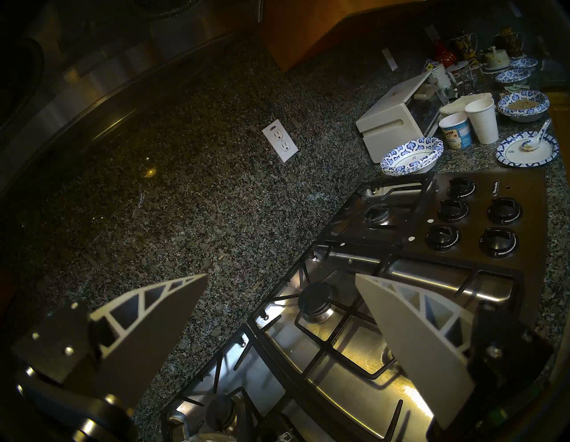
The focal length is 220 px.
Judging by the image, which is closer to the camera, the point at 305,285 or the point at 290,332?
the point at 290,332

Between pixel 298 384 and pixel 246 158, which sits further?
pixel 246 158

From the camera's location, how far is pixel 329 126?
730 mm

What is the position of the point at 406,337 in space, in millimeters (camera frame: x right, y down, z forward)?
(47, 44, 74)

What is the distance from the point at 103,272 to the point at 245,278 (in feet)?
1.105

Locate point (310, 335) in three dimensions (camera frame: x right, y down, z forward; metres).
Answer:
(0.055, 0.217, 0.391)

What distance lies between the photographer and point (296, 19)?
0.479 metres

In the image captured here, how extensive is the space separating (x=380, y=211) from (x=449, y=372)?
556 millimetres

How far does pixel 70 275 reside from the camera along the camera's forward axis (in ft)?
1.263

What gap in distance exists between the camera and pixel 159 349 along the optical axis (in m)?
0.071

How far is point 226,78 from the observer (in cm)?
54.4

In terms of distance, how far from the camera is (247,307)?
594mm

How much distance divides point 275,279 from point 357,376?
36.1 cm

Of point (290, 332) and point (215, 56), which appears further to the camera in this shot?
point (215, 56)

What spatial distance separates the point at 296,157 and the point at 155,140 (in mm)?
392

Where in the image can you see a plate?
(523, 153)

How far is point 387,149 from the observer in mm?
752

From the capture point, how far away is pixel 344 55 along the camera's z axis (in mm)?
766
